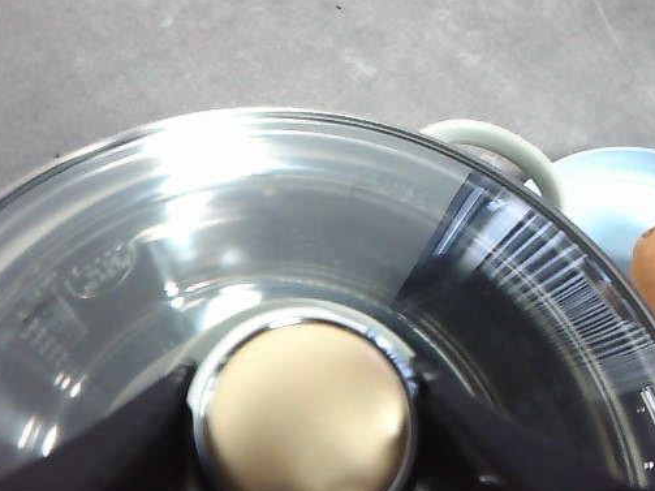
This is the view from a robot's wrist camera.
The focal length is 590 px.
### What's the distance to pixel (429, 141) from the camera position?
0.208 meters

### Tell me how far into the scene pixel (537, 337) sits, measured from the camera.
0.203 meters

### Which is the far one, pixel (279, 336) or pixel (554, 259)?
pixel (554, 259)

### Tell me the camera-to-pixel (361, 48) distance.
0.426 meters

